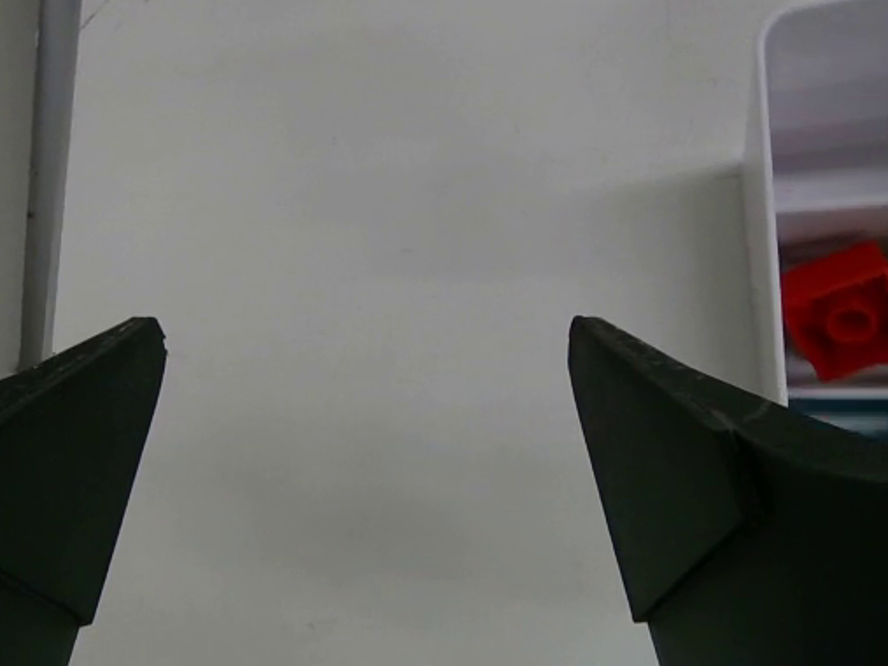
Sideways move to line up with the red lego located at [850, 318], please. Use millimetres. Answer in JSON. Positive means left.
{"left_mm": -151}

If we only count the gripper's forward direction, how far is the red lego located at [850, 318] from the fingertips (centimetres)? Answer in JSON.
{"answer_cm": 3.6}

